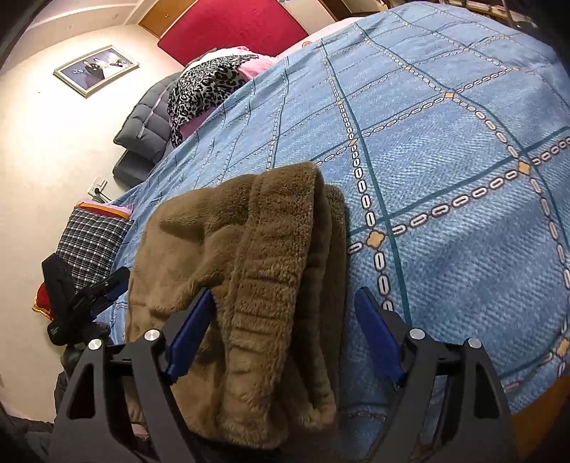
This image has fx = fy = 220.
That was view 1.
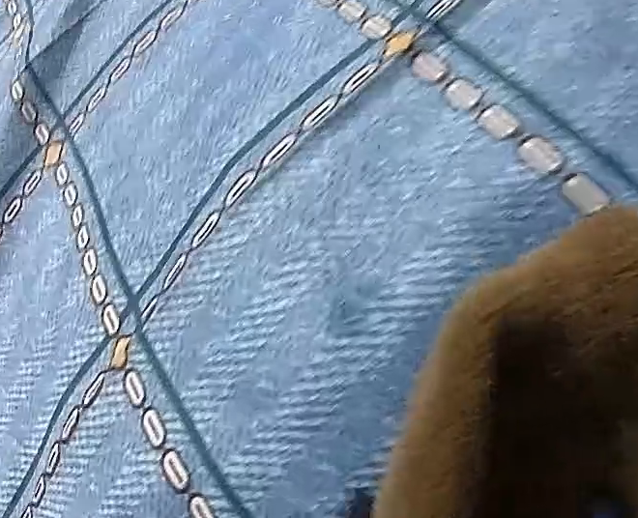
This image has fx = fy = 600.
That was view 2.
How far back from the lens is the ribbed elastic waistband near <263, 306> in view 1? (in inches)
The depth of the ribbed elastic waistband near <263, 306> in view 1 is 4.0 inches.
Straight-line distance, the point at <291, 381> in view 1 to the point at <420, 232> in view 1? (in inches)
The point at <420, 232> in view 1 lies at a distance from the point at <291, 381> in view 1 of about 4.5 inches.
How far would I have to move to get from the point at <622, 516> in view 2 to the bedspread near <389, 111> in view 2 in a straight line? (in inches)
As the crow flies, the point at <622, 516> in view 2 to the bedspread near <389, 111> in view 2 is 4.6 inches.
